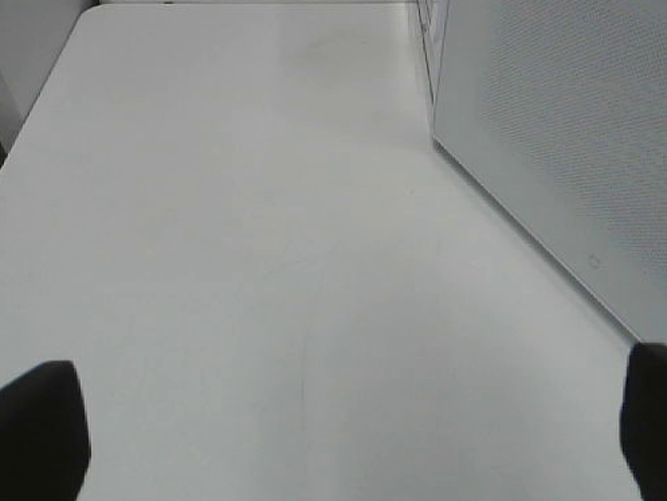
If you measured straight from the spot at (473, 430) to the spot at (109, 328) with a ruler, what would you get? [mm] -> ~238 millimeters
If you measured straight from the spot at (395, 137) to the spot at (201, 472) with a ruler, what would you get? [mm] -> ~307 millimeters
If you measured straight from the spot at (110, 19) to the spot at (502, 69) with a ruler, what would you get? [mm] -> ~438 millimeters
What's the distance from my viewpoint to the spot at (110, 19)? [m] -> It's 0.678 meters away.
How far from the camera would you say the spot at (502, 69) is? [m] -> Roughly 0.426 meters from the viewpoint.
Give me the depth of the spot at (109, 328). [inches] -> Around 17.3 inches.
